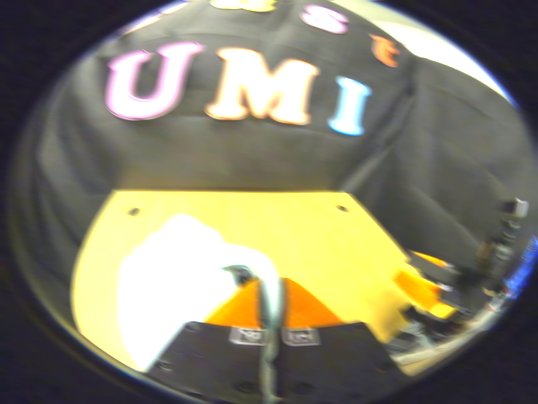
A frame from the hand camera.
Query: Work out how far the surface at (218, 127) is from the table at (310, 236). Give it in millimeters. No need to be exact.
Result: 500mm
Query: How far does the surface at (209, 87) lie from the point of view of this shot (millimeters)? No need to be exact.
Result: 404mm
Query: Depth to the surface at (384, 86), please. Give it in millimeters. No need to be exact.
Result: 541mm
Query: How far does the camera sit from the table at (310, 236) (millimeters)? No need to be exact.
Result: 574mm
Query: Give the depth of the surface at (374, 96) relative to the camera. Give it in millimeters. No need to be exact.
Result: 571mm
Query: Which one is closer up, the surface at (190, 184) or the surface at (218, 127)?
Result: the surface at (218, 127)
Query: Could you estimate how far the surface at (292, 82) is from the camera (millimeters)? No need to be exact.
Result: 465mm
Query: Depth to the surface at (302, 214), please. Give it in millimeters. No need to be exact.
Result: 665mm
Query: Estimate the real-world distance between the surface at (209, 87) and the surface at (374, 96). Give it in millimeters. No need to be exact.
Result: 689mm
